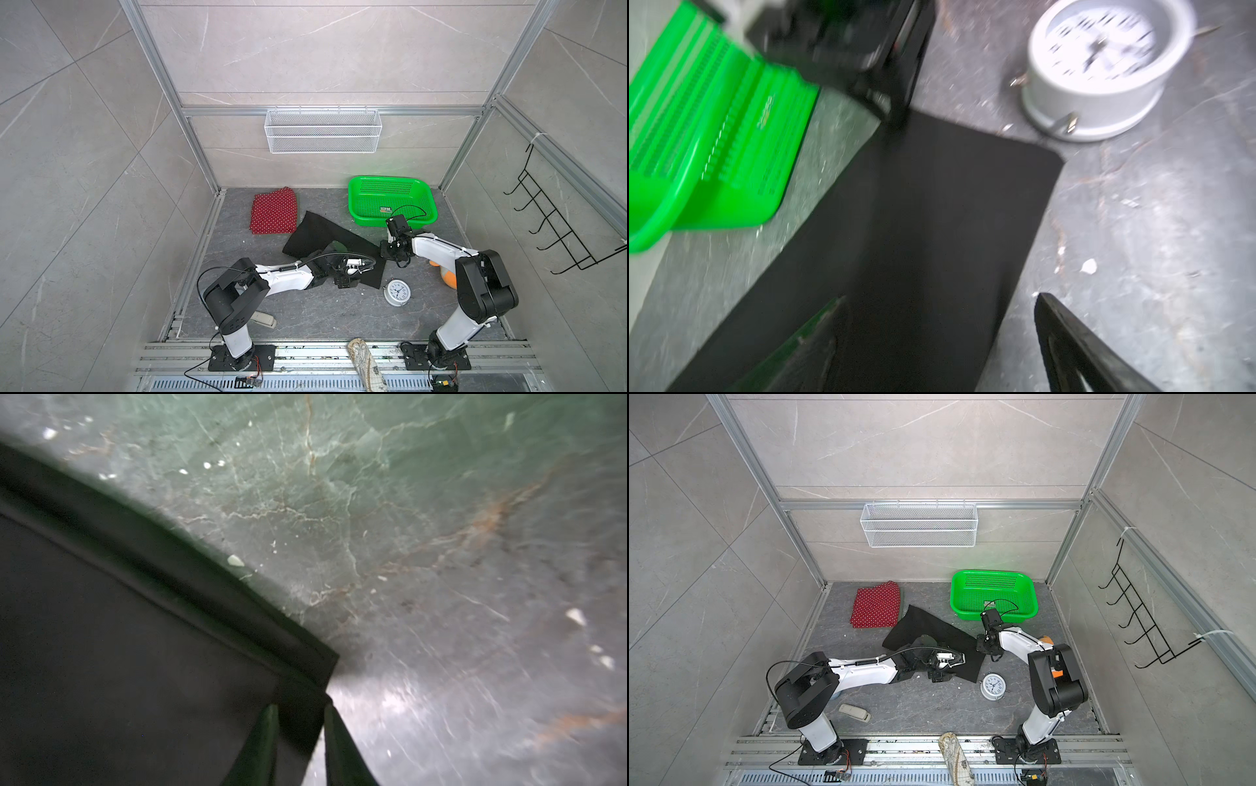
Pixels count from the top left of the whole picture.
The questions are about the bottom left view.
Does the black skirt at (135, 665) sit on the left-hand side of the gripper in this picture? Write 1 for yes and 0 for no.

1

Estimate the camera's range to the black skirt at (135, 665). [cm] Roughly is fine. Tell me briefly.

I'd estimate 12 cm.

